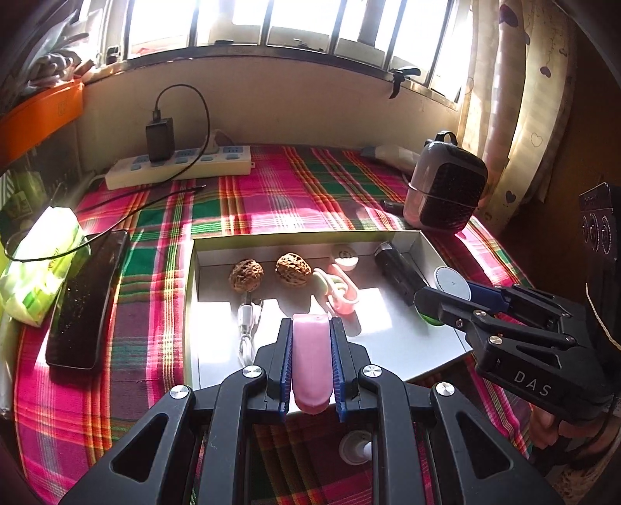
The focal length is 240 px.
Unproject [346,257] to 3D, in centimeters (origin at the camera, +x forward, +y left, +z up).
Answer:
(22.4, -3.4, 0.6)

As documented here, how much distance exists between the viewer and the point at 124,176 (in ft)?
0.903

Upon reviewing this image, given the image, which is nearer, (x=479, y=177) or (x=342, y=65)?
(x=479, y=177)

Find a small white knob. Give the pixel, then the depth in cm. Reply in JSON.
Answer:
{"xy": [355, 449], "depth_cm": 11.3}

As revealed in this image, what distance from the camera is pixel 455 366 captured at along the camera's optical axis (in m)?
0.181

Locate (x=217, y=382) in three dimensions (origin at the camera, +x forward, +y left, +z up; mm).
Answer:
(143, 64, -82)

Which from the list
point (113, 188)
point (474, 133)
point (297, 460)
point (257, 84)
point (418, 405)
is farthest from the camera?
point (474, 133)

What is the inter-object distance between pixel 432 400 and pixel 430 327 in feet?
0.540

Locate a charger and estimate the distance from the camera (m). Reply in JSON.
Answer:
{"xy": [160, 140], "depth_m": 0.279}

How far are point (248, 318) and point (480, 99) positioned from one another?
2.083 feet

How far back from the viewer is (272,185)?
0.335 meters

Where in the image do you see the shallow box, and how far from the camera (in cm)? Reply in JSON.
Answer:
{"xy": [392, 338], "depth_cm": 19.4}

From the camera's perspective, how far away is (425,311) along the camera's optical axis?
0.140m

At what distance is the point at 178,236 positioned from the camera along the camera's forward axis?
23.3 cm

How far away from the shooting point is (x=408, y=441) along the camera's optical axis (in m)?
0.046

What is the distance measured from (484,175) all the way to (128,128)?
620mm

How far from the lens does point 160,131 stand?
269mm

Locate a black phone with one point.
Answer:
[87,299]

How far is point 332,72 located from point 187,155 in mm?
330

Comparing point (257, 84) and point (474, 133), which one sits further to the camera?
point (474, 133)

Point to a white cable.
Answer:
(245, 324)

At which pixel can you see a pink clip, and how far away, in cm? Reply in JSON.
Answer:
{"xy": [342, 289], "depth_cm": 20.2}

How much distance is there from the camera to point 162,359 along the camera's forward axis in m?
0.144
